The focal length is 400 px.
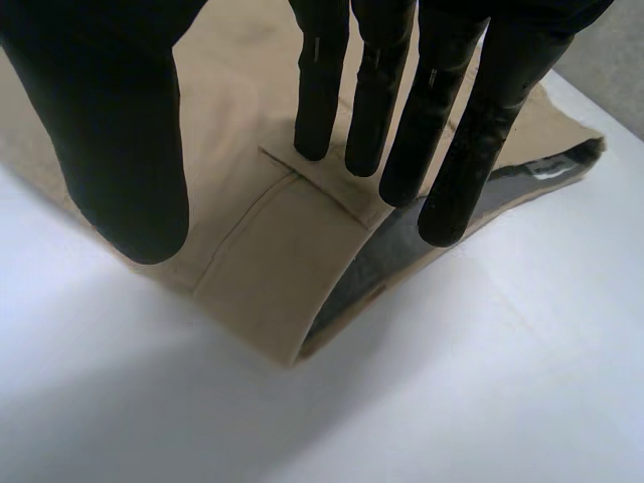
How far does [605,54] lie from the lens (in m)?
0.59

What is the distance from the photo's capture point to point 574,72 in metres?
0.62

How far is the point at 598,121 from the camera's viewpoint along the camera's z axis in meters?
0.57

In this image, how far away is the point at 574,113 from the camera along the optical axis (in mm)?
568
